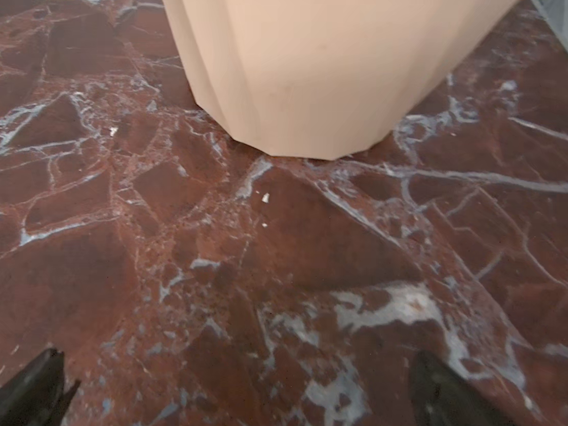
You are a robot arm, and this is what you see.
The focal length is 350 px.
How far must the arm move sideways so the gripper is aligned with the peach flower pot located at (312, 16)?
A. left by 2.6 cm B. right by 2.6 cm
B
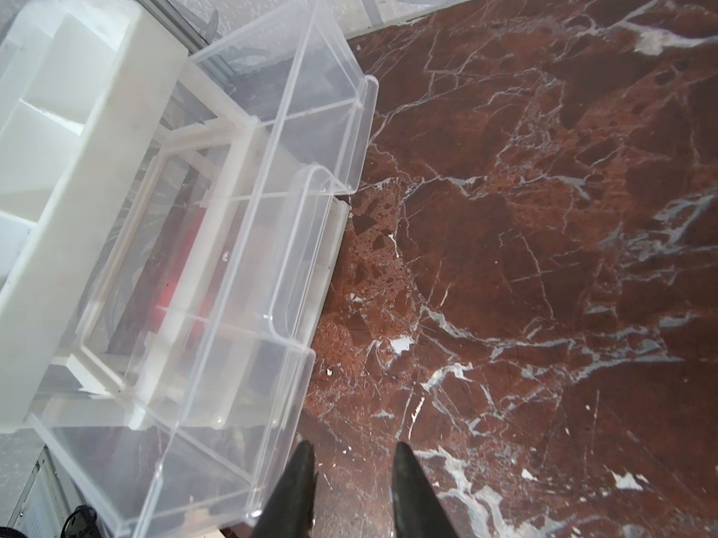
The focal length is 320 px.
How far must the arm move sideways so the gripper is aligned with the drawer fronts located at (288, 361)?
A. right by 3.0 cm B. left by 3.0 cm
B
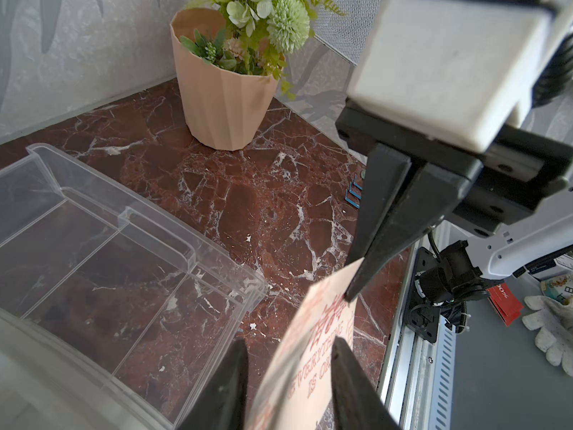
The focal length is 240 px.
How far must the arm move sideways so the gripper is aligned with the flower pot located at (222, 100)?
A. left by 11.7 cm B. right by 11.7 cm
A
